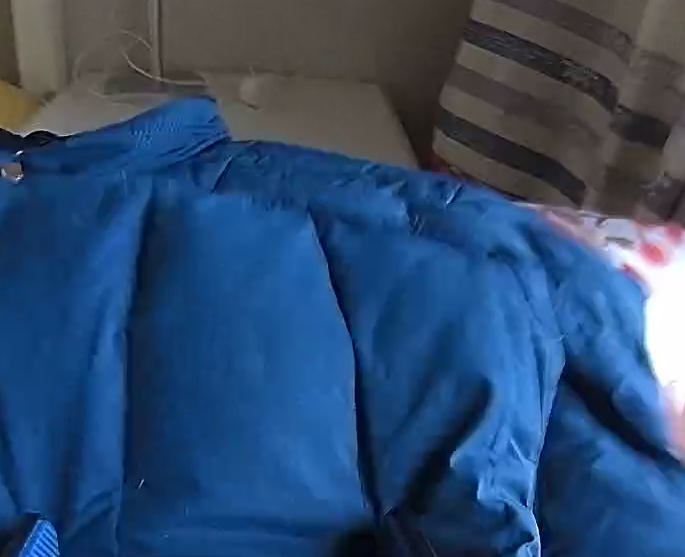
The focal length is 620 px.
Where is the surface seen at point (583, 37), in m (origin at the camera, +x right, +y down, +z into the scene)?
(0.283, -0.280, 0.631)

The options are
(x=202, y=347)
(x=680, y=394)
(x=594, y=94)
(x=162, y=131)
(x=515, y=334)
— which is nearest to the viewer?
(x=202, y=347)

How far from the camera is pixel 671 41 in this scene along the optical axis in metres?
0.464

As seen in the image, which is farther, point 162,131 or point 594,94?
point 594,94

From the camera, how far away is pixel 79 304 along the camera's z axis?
143 mm

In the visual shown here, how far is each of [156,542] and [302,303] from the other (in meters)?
0.071

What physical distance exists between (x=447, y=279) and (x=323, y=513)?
0.080 meters

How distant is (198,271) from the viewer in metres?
0.158

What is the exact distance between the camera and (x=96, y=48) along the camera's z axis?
919mm

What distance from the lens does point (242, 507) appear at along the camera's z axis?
0.108 metres

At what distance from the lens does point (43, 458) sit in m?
0.111

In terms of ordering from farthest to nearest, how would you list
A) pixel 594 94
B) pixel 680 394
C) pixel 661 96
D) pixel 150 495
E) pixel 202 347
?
1. pixel 594 94
2. pixel 661 96
3. pixel 680 394
4. pixel 202 347
5. pixel 150 495

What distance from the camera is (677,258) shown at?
33.3cm

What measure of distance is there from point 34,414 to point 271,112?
29.53 inches

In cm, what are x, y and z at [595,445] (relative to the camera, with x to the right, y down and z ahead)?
(6.8, 4.1, 14.8)

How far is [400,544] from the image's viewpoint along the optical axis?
0.322 ft

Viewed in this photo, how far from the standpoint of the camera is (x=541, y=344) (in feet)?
0.542

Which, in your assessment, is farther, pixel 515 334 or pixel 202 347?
pixel 515 334

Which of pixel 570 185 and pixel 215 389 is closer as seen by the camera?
pixel 215 389

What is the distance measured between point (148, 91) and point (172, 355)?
82.3cm

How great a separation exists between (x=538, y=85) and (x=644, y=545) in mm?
642

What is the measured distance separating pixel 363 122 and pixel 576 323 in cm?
70.2

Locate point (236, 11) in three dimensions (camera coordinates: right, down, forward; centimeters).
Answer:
(-15.1, -43.5, 91.8)
